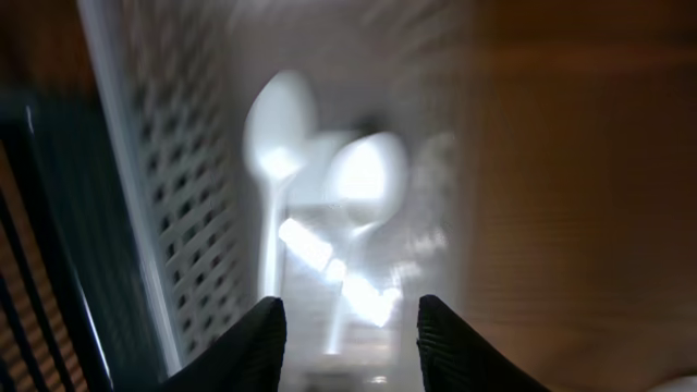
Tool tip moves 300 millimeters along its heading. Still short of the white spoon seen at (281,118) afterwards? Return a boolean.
False
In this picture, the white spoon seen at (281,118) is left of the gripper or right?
Left
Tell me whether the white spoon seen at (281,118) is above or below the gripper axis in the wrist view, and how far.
24 millimeters up
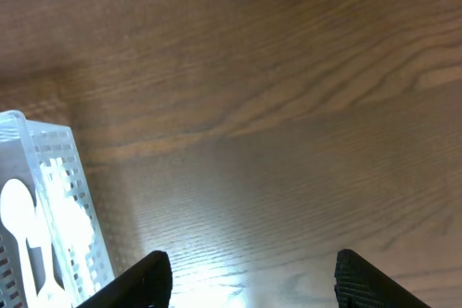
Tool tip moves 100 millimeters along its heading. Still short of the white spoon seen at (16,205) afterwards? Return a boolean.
True
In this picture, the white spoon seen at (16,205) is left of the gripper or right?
Left
